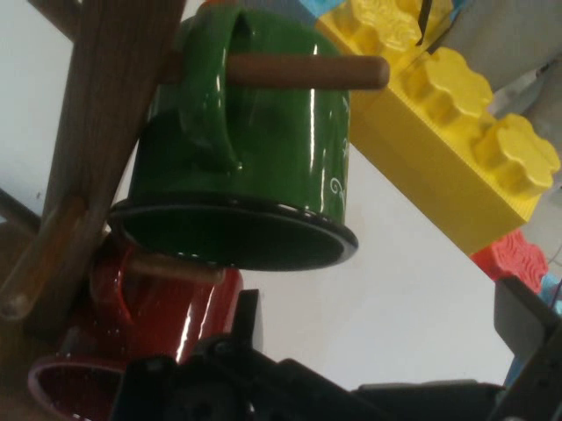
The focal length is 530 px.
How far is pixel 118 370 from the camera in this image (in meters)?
0.236

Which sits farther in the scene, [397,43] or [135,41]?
[397,43]

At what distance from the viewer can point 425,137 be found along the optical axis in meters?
0.853

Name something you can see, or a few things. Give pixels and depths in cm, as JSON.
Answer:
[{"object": "matt brown wooden mug tree", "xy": [97, 132], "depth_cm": 16.1}, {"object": "green mug", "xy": [264, 148], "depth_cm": 15.9}]

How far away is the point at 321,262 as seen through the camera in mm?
213

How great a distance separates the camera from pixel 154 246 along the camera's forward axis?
0.218 meters

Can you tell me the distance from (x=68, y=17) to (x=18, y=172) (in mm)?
291

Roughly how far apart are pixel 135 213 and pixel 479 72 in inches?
37.67

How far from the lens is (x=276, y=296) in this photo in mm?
444

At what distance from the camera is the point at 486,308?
0.546 m

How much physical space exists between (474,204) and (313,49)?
29.92 inches

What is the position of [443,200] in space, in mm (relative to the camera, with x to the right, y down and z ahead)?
(271, -16, 896)

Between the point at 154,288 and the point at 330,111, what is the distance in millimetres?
144

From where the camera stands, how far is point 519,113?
1054 mm

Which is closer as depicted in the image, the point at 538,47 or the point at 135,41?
the point at 135,41

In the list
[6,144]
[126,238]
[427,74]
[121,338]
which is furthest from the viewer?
[427,74]

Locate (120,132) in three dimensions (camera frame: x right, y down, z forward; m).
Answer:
(-0.048, -0.023, 0.160)

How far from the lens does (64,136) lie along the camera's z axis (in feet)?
0.542
